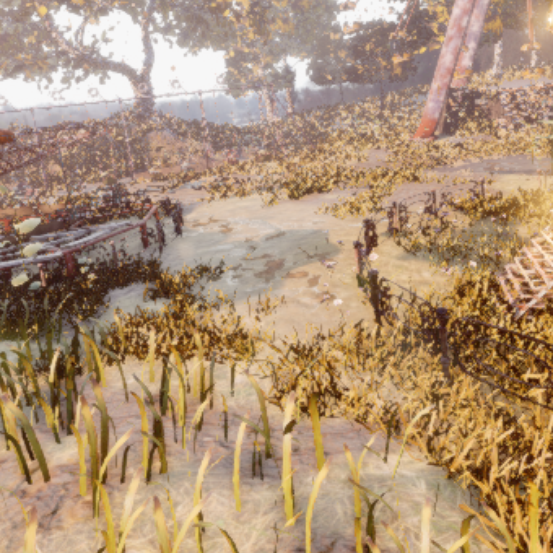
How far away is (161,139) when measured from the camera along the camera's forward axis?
152ft

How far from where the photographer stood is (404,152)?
3140 centimetres

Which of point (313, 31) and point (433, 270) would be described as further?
point (313, 31)

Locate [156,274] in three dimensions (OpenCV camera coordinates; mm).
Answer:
(-2902, -145, 12895)

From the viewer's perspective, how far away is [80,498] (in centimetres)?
547

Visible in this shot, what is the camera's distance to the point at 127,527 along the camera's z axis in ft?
14.0

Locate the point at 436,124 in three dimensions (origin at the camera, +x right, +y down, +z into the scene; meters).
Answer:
(12.88, -12.30, 40.08)

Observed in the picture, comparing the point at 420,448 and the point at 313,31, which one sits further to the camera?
the point at 313,31

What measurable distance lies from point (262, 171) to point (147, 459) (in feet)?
98.5

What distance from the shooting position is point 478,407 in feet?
22.9

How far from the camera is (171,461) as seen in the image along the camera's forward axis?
618 centimetres

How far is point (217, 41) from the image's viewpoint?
68138mm

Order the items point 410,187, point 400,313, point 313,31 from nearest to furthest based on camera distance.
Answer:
1. point 400,313
2. point 410,187
3. point 313,31

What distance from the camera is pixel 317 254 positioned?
1399 centimetres

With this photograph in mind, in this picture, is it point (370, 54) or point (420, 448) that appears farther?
point (370, 54)

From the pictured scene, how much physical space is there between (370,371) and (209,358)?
2858 millimetres

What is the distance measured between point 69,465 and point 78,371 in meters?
3.64

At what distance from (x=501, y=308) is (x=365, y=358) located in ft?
9.16

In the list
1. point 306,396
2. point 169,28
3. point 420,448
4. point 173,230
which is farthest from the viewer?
point 169,28

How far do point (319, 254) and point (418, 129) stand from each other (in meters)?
30.7

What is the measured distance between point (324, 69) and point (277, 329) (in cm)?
7056

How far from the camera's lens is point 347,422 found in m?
7.17

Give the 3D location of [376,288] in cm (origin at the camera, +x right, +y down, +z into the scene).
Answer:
(173, 15, 908)
